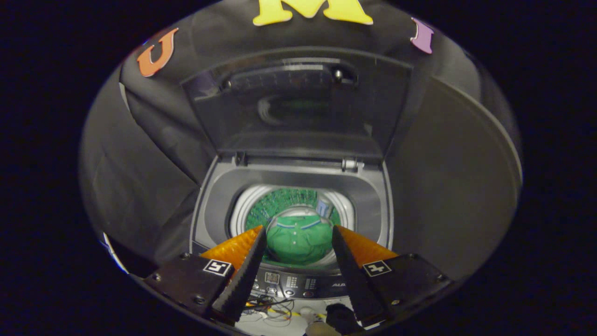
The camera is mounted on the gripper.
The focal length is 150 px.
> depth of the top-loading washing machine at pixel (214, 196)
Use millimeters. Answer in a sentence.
Its depth is about 294mm.
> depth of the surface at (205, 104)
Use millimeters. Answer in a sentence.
Its depth is about 213mm.
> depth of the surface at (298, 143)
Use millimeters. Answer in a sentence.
Its depth is about 281mm.
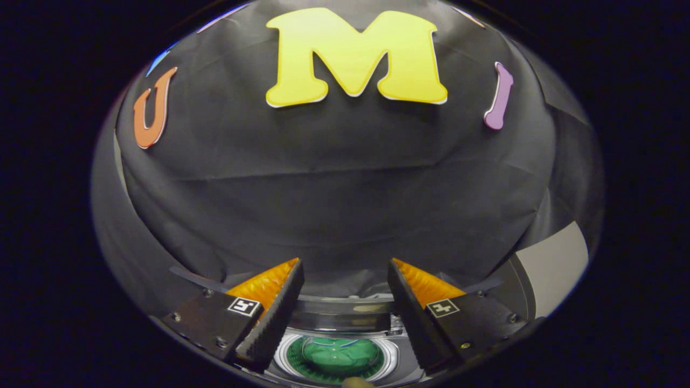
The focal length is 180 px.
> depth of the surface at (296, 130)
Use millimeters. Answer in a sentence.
Its depth is about 318mm.
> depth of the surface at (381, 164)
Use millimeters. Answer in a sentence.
Its depth is about 400mm.
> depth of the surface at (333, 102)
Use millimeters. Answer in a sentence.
Its depth is about 287mm.
